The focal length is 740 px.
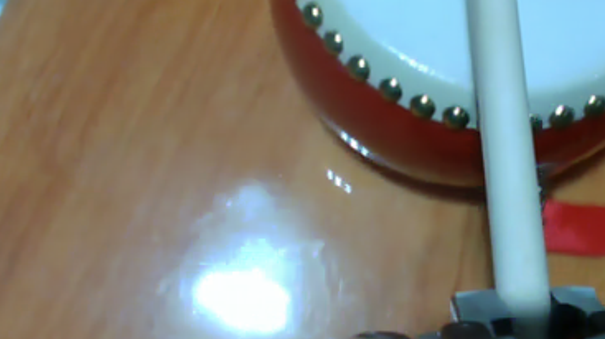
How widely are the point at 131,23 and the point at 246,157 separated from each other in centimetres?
9.0

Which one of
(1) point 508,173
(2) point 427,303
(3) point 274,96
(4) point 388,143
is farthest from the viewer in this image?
(3) point 274,96

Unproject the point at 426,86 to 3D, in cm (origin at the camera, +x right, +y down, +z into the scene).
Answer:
(4.3, -2.9, 25.8)

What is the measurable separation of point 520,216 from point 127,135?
9.36 inches

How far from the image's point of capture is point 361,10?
0.263m

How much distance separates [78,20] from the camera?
387mm

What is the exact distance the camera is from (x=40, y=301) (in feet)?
1.176

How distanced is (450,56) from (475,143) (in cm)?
3.5

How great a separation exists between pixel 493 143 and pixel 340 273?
0.573 feet

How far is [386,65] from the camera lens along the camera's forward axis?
261mm

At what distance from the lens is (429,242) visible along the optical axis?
0.355 m

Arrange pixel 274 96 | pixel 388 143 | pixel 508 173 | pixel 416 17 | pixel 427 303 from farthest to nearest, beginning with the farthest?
pixel 274 96 > pixel 427 303 > pixel 388 143 > pixel 416 17 > pixel 508 173

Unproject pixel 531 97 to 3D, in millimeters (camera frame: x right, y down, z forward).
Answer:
(81, -25, 256)

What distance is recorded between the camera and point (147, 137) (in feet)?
1.221

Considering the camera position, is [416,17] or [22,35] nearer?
[416,17]

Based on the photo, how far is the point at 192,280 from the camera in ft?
1.171

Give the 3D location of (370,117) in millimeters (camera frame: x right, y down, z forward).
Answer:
(26, -20, 286)

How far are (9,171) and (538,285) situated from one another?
0.910 ft

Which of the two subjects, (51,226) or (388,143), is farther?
(51,226)

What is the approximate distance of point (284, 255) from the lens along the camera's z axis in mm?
357

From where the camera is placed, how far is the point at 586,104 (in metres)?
0.259

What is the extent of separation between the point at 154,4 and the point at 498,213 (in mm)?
256
